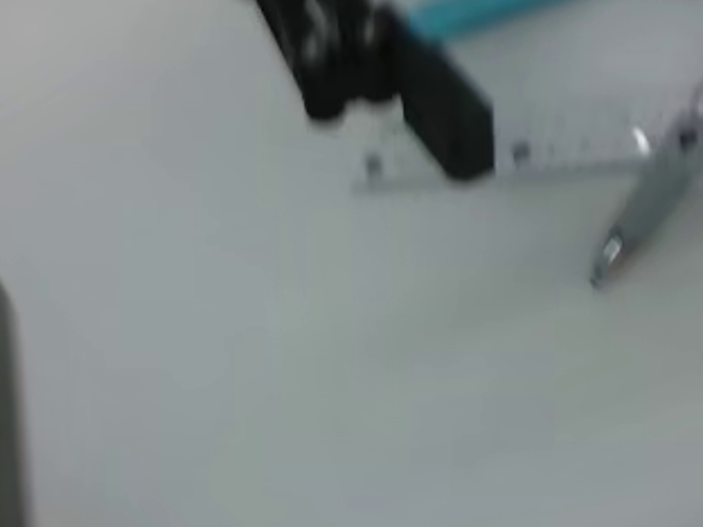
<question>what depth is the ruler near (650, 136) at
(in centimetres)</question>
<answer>Roughly 37.4 centimetres.</answer>
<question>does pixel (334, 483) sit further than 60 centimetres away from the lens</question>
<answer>No</answer>
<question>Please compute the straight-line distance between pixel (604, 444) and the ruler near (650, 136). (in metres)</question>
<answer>0.092 metres or so.</answer>
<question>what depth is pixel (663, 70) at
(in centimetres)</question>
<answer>That's 39.9 centimetres.</answer>
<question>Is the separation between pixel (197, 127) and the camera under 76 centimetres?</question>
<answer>Yes</answer>
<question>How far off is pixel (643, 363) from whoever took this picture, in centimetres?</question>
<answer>Looks like 34.5 centimetres.</answer>
